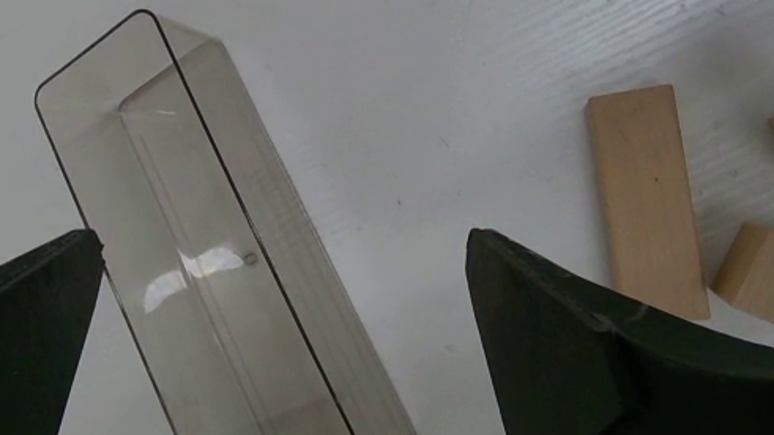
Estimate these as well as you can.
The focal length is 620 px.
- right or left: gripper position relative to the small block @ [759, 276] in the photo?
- left
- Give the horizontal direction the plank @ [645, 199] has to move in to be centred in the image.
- left
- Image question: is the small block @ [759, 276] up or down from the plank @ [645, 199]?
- down
